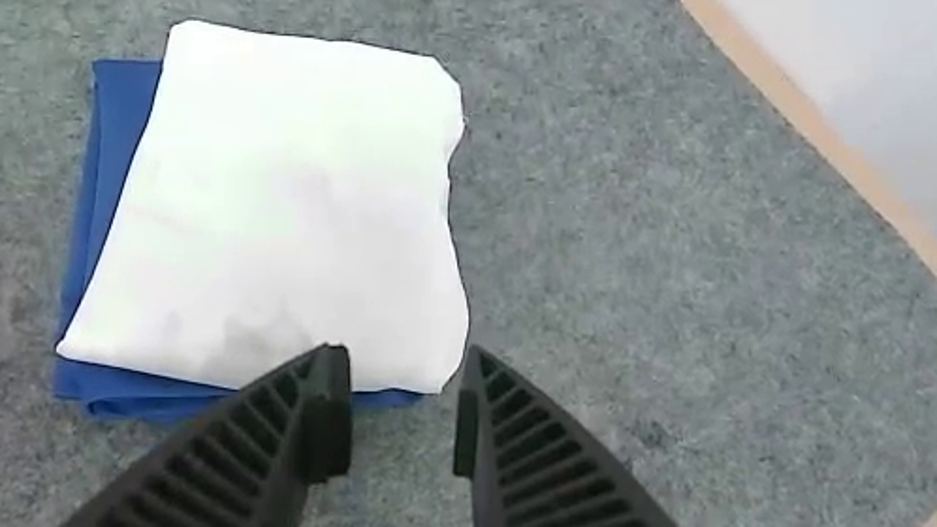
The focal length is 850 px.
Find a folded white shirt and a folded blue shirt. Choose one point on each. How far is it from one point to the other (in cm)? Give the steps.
Folded white shirt: pixel (286, 202), depth ≈ 30.8 cm
Folded blue shirt: pixel (104, 138), depth ≈ 32.3 cm
Gap across the image ≈ 7.5 cm
Depth gap = 32.3 - 30.8 = 1.5 cm
Distance = sqrt(gap across the image^2 + depth gap^2) = sqrt(7.5^2 + 1.5^2) = 7.6 cm
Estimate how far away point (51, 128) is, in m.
0.336
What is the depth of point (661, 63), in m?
0.410
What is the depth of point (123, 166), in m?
0.316
